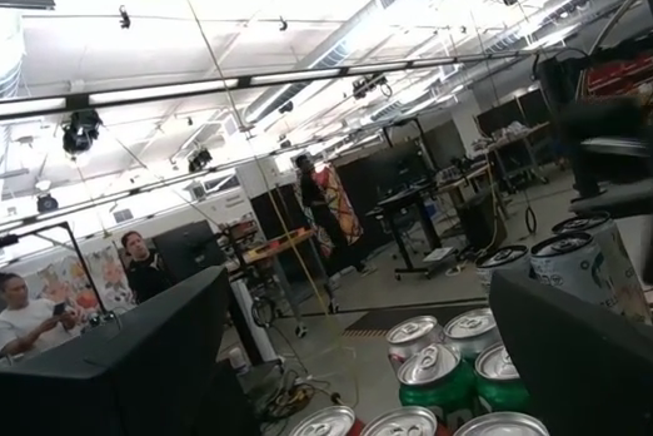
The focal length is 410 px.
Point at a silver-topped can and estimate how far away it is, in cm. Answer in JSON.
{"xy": [568, 262], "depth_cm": 34.2}
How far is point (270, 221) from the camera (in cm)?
487.3
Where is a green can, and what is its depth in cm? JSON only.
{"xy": [435, 377], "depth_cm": 29.7}
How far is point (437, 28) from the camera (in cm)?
498.1
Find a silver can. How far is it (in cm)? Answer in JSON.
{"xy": [415, 333], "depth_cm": 39.8}
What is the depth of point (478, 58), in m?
5.07
